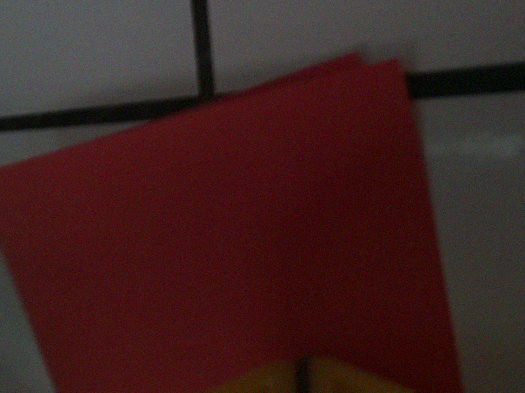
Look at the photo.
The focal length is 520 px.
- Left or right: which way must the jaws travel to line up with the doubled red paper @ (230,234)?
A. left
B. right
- A.
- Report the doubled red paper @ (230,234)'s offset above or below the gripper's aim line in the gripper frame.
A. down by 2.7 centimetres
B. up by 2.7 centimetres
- B.
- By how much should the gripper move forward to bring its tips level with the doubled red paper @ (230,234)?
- 1.0 centimetres
